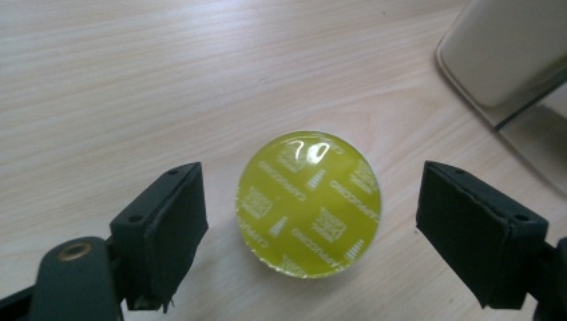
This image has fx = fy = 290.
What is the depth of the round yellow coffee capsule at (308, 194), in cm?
10.5
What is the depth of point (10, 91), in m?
0.148
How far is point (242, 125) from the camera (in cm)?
16.1
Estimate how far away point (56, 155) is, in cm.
13.7
